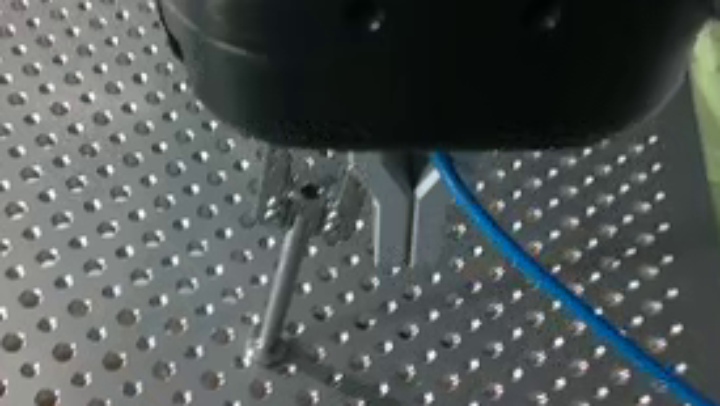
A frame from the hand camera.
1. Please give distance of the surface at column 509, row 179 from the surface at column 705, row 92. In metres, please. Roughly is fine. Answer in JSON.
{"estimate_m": 0.16}
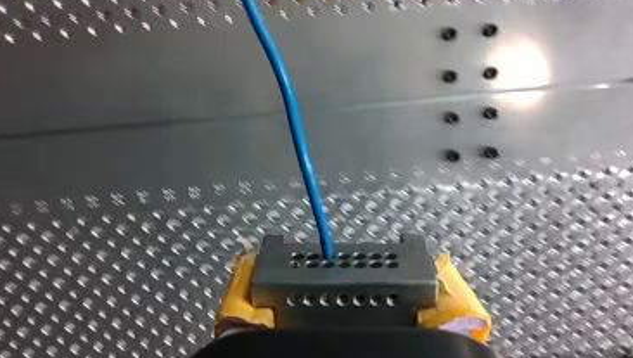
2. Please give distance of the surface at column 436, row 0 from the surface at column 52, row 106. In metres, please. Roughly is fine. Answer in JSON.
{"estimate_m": 0.30}
